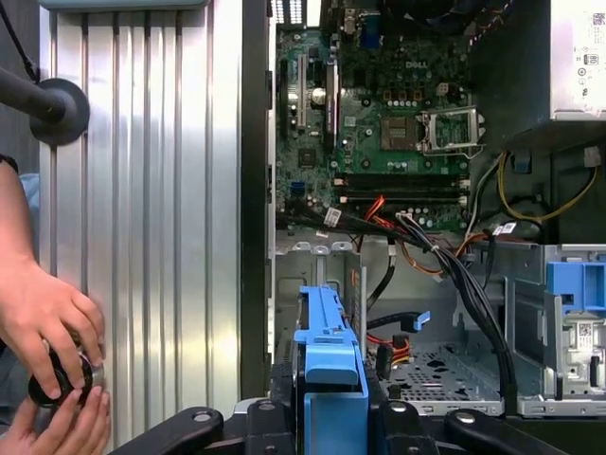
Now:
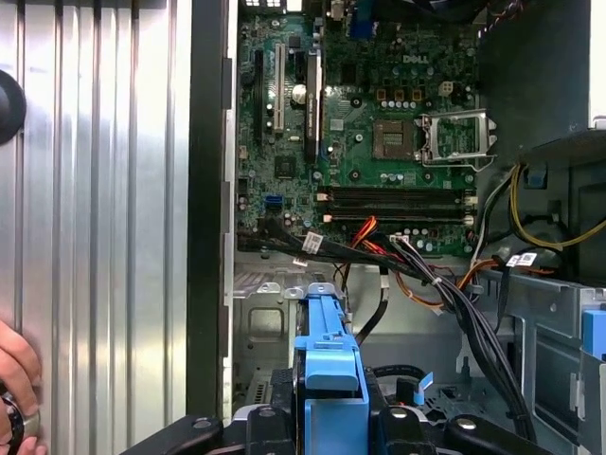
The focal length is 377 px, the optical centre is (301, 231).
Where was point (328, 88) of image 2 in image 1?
[342, 91]
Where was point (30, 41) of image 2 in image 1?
[93, 56]
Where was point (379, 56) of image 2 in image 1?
[385, 63]
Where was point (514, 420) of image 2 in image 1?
[497, 355]
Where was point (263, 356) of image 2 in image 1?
[289, 318]
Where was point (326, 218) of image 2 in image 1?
[342, 199]
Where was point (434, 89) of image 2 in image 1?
[432, 90]
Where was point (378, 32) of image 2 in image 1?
[384, 43]
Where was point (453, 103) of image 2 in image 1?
[448, 101]
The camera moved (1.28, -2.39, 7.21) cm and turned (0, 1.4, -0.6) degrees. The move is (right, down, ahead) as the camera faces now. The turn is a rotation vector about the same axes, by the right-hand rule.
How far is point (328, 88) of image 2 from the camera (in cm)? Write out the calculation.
Match in image 1: (342, 91)
Lens distortion: small
Without the rotation = (342, 91) rotated by (0, -1.4, 0.6) degrees = (334, 92)
Parallax in x = 334 - 328 = 6 px, too small to triangulate
Estimated depth ≈ 38.3 cm
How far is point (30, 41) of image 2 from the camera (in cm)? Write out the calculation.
Match in image 1: (93, 56)
Lens distortion: small
Without the rotation = (93, 56) rotated by (0, -1.4, 0.6) degrees = (83, 51)
Parallax in x = 83 - 30 = 53 px
Pixels from centre = 83 - 301 = -218 px
Depth = (focal length * move right - pixels from centre * move ahead) / parallax = (377 * 1.28 - (-218) * 7.21) / 53 = (482.56 - (-1571.78)) / 53 = 2054.34 / 53 = 38.8 cm
